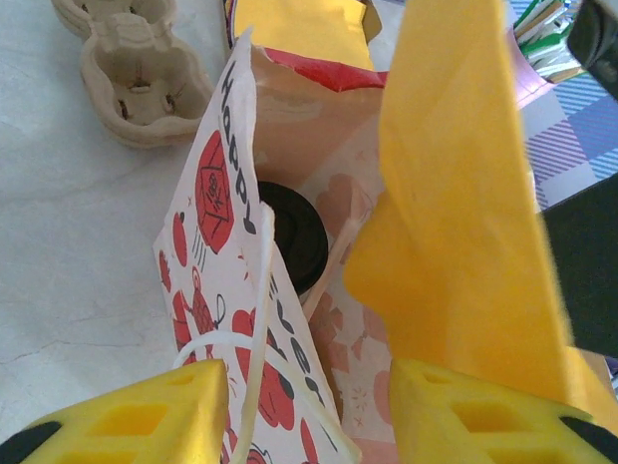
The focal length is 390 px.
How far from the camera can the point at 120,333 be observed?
313 millimetres

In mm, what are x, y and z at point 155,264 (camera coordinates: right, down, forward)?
(-136, 29, 345)

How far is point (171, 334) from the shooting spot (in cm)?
33.2

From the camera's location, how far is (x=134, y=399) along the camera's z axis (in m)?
0.070

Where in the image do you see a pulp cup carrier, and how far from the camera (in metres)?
[131,76], 0.363 metres

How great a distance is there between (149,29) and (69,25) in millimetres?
66

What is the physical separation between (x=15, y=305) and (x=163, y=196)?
147 millimetres

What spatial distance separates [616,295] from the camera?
10.6cm

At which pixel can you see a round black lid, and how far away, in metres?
(290,235), 0.270 metres

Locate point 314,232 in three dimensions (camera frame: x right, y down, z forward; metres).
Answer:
(0.004, 0.001, 0.283)

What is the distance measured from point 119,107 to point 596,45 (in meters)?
0.341

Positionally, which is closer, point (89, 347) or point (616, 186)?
point (616, 186)

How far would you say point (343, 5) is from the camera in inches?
20.79

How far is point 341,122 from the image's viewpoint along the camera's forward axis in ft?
0.748

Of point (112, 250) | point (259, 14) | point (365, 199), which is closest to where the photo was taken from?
point (365, 199)

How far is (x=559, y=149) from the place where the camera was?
72.2 cm

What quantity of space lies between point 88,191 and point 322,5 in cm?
37.7

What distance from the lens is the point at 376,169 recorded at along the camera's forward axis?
0.258 m
